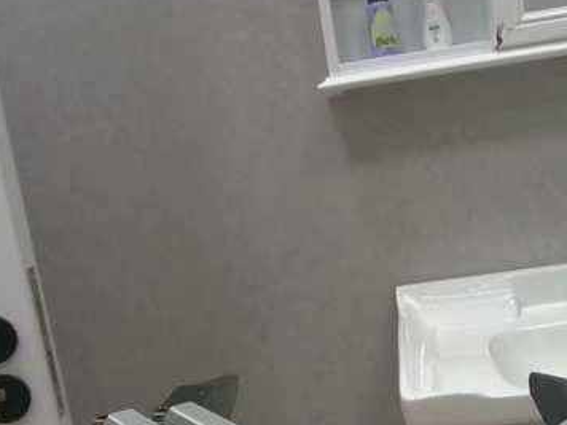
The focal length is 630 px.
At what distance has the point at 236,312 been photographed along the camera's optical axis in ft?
0.504

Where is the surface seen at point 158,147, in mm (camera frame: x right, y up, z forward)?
(-30, 16, 156)

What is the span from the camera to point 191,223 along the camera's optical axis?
0.154 metres

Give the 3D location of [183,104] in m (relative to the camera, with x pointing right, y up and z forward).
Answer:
(-0.023, 0.025, 0.152)

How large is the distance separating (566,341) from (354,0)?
2.197ft

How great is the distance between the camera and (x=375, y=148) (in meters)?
0.154

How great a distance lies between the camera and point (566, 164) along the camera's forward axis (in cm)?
15.5

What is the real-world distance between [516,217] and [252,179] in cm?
6.5

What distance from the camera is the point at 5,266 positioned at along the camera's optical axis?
539 mm

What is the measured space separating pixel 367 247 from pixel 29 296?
0.457 m

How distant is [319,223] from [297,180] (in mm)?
11

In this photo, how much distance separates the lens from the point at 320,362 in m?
0.153

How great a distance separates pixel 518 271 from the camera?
0.152 m

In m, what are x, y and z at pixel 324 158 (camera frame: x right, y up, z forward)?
(0.010, 0.013, 0.152)

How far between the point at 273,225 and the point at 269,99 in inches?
1.16

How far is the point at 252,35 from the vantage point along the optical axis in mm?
148

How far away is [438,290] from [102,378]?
0.340 ft

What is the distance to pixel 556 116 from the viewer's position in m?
0.157
